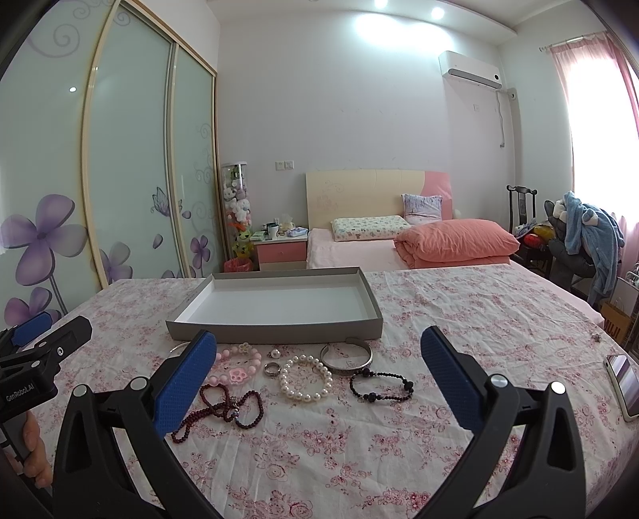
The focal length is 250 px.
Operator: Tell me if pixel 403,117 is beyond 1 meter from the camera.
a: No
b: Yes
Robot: b
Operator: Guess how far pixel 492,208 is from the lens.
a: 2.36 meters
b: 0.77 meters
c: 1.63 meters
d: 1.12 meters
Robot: a
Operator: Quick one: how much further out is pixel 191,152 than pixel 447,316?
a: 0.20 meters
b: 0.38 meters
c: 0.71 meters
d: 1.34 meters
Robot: d
